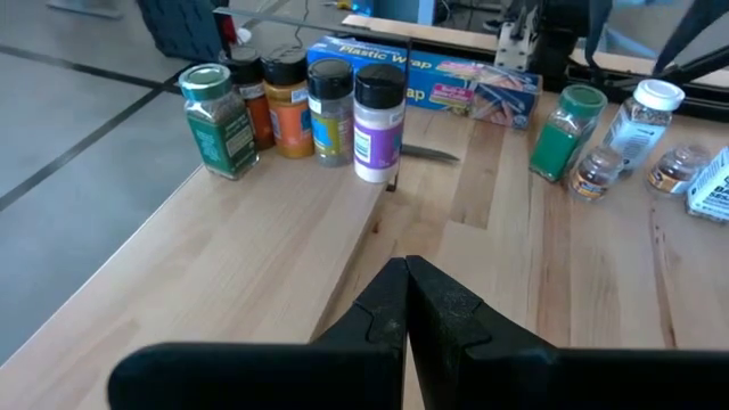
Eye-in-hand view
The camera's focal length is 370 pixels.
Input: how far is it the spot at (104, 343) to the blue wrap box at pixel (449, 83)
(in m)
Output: 0.481 m.
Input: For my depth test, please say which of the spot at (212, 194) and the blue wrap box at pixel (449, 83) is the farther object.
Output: The blue wrap box at pixel (449, 83).
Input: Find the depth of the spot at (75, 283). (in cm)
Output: 124.1 cm.
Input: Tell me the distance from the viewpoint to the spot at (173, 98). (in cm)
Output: 197.6 cm.
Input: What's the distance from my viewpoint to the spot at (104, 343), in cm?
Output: 27.2 cm.
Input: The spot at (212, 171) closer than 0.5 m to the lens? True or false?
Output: True.
